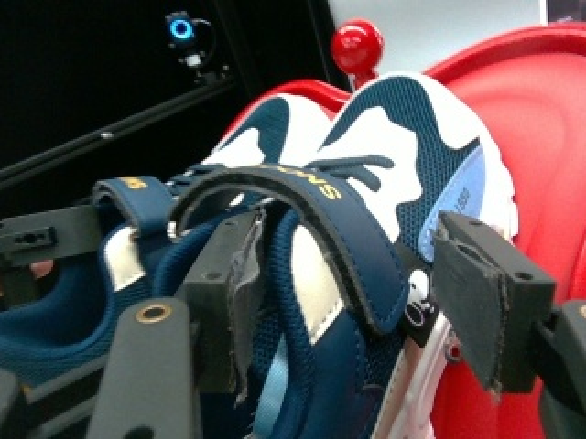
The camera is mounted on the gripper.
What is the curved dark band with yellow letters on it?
It is a shoe's fastening strap.

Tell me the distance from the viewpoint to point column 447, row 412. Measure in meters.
0.144

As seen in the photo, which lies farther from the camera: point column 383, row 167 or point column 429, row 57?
point column 429, row 57

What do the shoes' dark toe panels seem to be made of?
Mesh fabric

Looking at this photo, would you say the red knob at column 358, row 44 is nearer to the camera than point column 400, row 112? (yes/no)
no

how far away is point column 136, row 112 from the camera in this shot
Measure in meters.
1.176

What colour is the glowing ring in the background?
Blue

